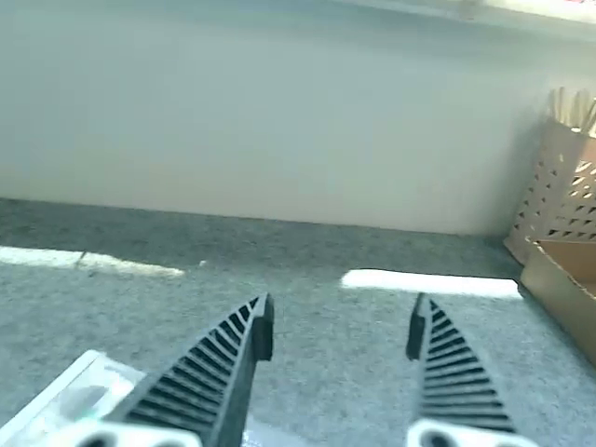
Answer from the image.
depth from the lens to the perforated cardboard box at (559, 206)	47.1 cm.
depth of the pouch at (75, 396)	26.6 cm.
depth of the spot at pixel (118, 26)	38.6 cm.
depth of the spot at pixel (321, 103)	45.3 cm.
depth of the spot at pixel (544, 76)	46.5 cm.
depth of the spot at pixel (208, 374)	9.3 cm.
